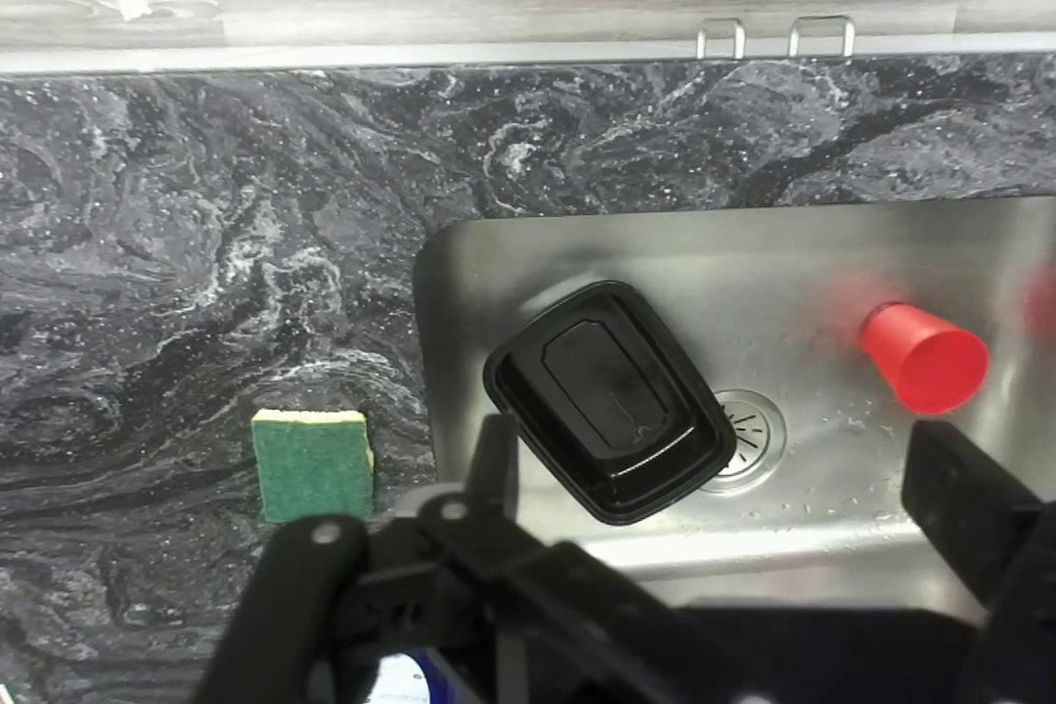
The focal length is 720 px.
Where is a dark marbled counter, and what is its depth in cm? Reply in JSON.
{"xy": [144, 255], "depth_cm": 41.9}
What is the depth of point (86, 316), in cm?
43.2
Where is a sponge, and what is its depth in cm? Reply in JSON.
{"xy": [311, 468], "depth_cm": 47.3}
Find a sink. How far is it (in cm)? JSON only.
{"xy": [817, 244], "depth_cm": 60.0}
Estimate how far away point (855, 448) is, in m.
0.695
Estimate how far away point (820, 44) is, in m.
0.410
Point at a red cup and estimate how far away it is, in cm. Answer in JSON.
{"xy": [927, 362], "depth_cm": 56.0}
